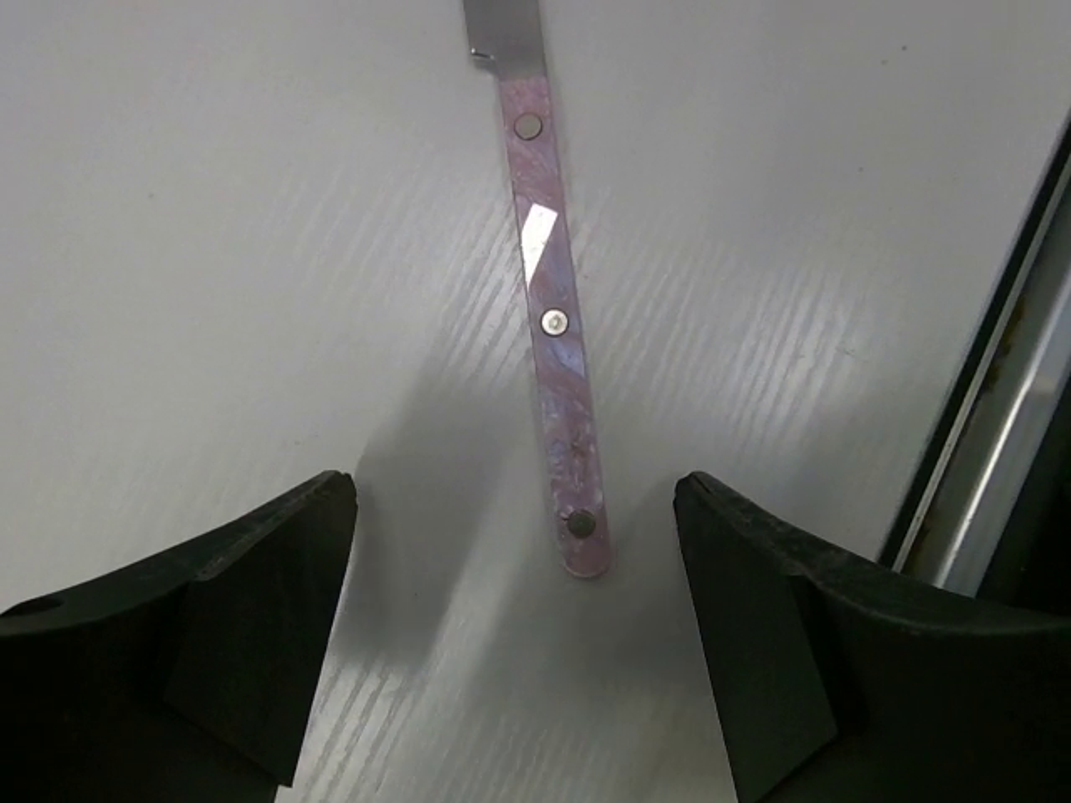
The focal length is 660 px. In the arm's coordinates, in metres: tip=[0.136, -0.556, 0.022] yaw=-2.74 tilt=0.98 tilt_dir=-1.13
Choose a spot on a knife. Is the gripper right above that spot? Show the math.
Knife: pixel (504, 25)
Going straight down, the gripper lands at: (514, 482)
Gap right in the image ≈ -0.001 m
Gap up in the image ≈ 0.103 m
Image right, in the arm's axes = (cos(yaw), sin(yaw)) = (cos(-2.74), sin(-2.74)) = (-0.920, -0.391)
Image up, in the arm's axes = (-sin(yaw), cos(yaw)) = (0.391, -0.920)
Move = gap right × image right + gap up × image up = -0.001 × (-0.920, -0.391) + 0.103 × (0.391, -0.920) = (0.041, -0.094) m
New position = tip + move = (0.136, -0.556) + (0.041, -0.094) = (0.177, -0.650) m
Distance to move = √(0.041² + (-0.094)²) = 0.103 m
Lined up (within 0.02 m)? 0.103 ≥ 0.02, so no
